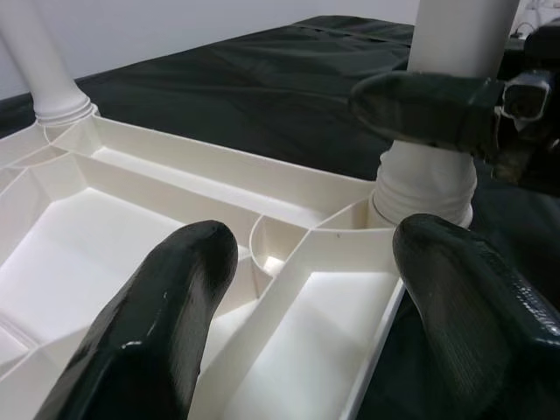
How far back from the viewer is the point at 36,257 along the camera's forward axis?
211mm

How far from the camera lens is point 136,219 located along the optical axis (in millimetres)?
232

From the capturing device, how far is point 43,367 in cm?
13.8

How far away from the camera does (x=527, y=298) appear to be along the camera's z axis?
0.059 metres

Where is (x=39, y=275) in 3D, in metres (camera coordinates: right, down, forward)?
(-0.137, 0.037, 0.199)

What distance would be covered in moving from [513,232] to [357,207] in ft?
0.326

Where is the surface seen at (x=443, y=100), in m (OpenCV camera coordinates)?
(0.054, -0.037, 0.119)

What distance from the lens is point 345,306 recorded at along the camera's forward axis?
0.163m

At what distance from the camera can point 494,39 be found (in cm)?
12.0

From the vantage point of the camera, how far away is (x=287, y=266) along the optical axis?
161 mm

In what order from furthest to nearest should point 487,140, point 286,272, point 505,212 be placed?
point 505,212 → point 286,272 → point 487,140

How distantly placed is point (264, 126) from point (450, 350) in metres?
0.294

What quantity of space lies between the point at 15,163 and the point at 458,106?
27.4 cm

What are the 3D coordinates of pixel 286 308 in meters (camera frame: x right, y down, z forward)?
(0.001, 0.046, 0.164)

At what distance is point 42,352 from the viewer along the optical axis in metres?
0.137

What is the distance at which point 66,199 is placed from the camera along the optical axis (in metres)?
0.257

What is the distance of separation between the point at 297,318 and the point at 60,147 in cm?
23.3

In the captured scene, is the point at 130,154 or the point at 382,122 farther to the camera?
the point at 130,154

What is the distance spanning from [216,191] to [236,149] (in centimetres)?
6.4

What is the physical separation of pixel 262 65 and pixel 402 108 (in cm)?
40.2

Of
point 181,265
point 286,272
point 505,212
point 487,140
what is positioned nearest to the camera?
point 181,265

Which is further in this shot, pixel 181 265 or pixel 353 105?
pixel 353 105

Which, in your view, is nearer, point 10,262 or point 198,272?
point 198,272
